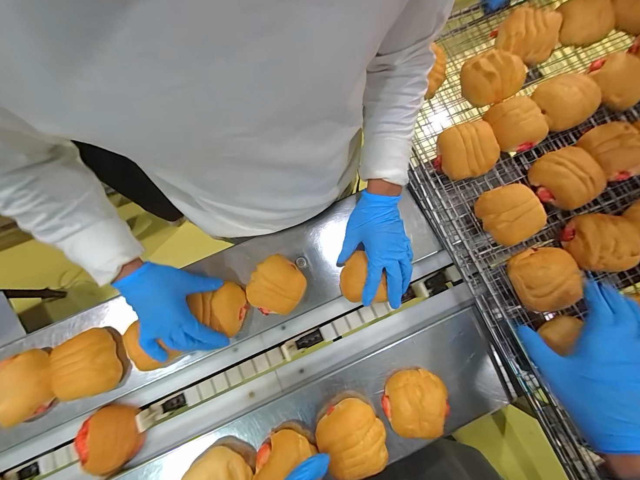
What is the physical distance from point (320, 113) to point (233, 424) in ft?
1.50

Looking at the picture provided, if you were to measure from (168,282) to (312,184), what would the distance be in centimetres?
24.5

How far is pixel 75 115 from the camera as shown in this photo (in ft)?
0.62

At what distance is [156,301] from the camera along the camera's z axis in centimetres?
39.1

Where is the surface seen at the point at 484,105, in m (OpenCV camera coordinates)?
(0.288, -0.236, 0.489)

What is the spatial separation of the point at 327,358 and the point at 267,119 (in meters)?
0.41

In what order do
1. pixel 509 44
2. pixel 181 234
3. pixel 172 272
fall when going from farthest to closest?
1. pixel 181 234
2. pixel 509 44
3. pixel 172 272

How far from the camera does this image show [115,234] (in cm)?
35.7

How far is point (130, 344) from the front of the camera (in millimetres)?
425

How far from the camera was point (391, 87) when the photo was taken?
380 mm

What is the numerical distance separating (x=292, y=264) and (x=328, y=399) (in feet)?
0.74

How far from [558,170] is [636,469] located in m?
0.38

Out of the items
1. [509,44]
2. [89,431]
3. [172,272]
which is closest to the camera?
[172,272]

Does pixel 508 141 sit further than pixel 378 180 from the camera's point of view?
Yes

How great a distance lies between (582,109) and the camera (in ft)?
1.48

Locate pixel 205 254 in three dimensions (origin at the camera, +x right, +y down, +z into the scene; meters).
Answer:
(-0.576, 0.073, 1.398)

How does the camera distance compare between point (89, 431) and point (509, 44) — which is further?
point (509, 44)

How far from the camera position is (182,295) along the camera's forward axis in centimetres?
40.0

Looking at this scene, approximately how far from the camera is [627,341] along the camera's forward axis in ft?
1.03

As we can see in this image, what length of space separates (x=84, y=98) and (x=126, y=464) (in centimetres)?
54.8

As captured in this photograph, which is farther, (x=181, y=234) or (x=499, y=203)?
(x=181, y=234)

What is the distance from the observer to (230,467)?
1.294ft

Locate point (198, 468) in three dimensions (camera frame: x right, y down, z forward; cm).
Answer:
(-17.6, 32.9, 40.3)
